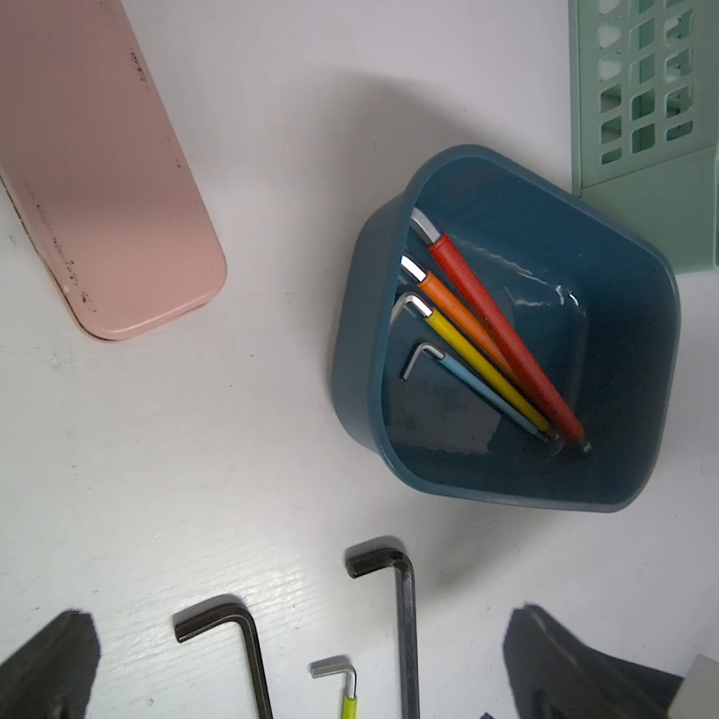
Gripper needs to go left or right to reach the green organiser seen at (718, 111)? right
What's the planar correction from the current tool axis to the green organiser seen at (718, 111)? right 0.255 m, then up 0.107 m
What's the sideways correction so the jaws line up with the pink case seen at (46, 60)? left 0.100 m
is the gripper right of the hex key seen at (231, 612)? yes
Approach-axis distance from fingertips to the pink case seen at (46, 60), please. 0.141 m
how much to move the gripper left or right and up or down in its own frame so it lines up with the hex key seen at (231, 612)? left 0.040 m, then down 0.128 m
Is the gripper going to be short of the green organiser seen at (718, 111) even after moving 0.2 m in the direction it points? yes
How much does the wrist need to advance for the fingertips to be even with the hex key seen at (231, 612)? 0.100 m
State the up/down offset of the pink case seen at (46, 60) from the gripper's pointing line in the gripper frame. up 0.116 m
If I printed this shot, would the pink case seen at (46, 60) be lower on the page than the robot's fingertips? no
